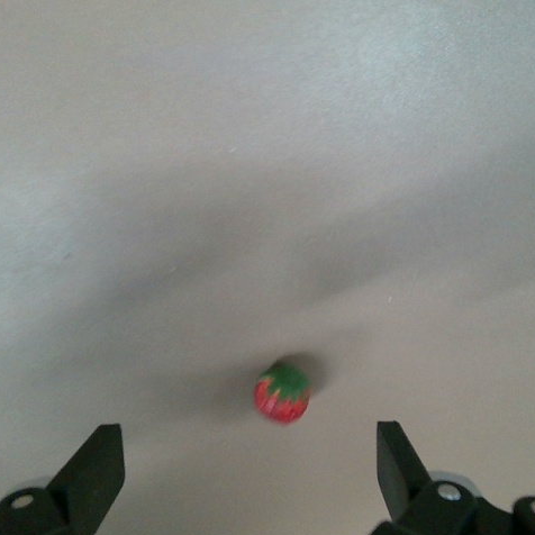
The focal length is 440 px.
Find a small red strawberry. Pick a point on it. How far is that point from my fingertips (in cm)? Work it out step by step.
Where the fingertips would meet: pixel (250, 429), depth: about 16.4 cm
Small red strawberry: pixel (282, 384), depth: about 24.5 cm
Forward = object depth - fingertip depth = 24.5 - 16.4 = 8.1 cm
Right of the fingertips: about 1.3 cm
Down from the fingertips: about 0.4 cm
Distance = sqrt(forward^2 + right^2 + down^2) = sqrt(8.1^2 + 1.3^2 + 0.4^2) = 8.2 cm
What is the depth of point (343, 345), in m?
0.26
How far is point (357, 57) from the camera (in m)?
0.21
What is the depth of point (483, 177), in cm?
23.1
